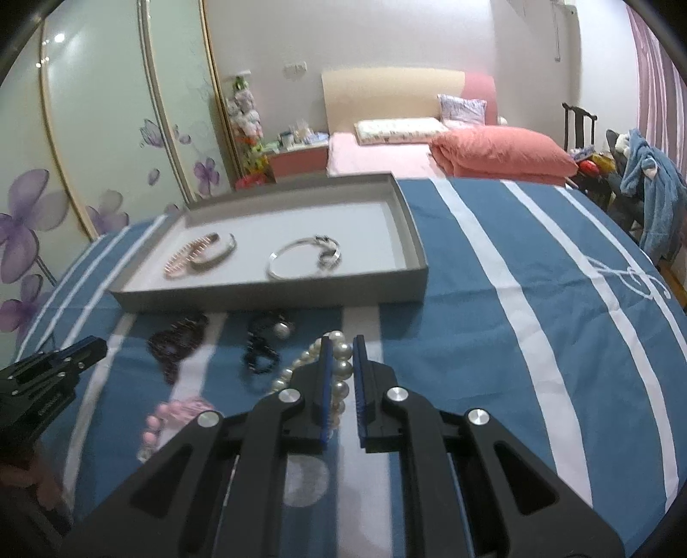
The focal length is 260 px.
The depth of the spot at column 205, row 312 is 21.8 centimeters.
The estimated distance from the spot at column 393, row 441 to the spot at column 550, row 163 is 136.3 centimeters.
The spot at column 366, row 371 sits 8.7 centimeters from the camera.
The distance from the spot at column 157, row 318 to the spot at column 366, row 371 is 24.1 centimeters.
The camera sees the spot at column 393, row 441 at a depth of 6.1 centimeters.
